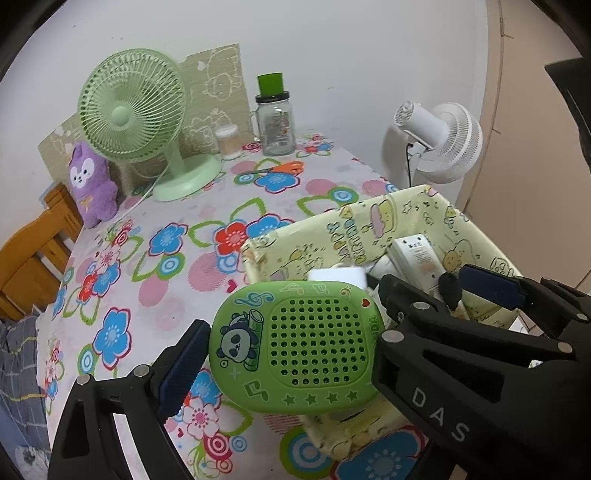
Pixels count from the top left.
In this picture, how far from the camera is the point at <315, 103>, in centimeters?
57.8 centimeters
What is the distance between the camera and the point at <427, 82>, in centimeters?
61.0 centimeters
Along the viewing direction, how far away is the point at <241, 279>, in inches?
10.8 inches
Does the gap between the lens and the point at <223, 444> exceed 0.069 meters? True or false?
True
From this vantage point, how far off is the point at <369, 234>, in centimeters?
21.5 centimeters
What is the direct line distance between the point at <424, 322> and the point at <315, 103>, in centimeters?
65.6 centimeters
